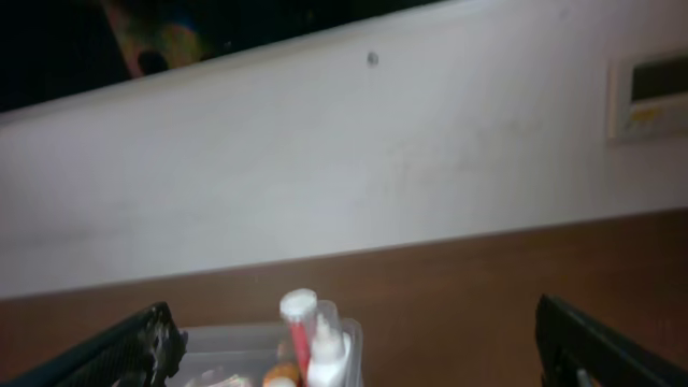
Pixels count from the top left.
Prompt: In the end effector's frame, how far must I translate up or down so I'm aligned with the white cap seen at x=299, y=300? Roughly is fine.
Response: Down 6 inches

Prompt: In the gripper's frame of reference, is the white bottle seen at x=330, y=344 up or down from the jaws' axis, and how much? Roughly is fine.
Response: Down 6 inches

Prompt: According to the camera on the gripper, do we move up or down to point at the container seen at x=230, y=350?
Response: Down

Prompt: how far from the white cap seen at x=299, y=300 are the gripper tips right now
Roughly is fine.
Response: Roughly 9 inches

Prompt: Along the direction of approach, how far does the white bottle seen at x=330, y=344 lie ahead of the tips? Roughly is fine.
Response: Roughly 5 inches

